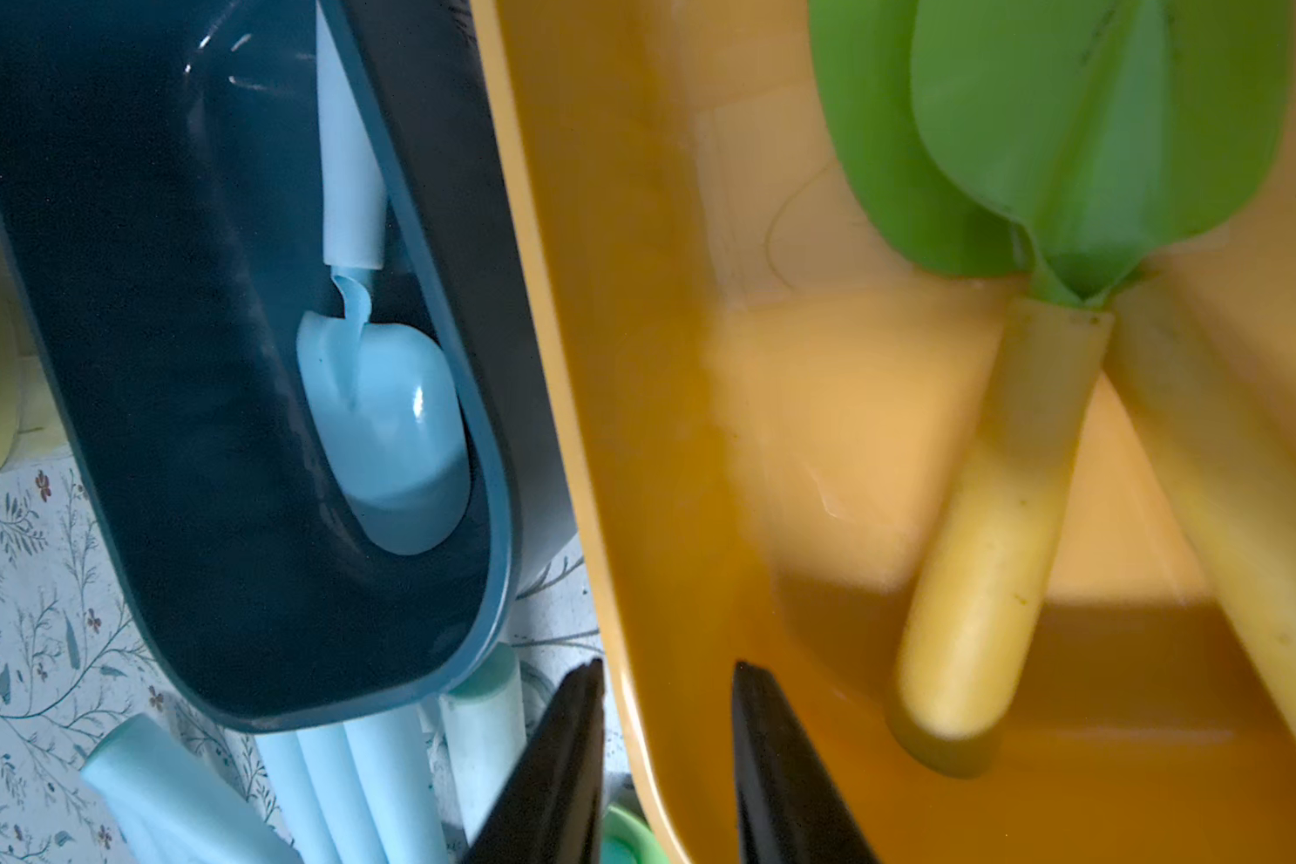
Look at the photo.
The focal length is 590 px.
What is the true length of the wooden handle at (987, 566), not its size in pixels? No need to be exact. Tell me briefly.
Around 10 cm, longest side.

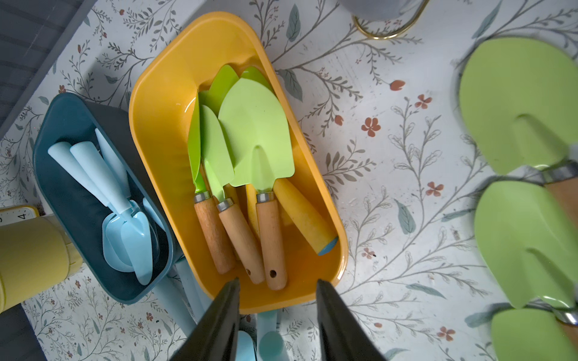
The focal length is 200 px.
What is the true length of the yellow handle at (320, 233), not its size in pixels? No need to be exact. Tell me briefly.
Around 8 cm, longest side.

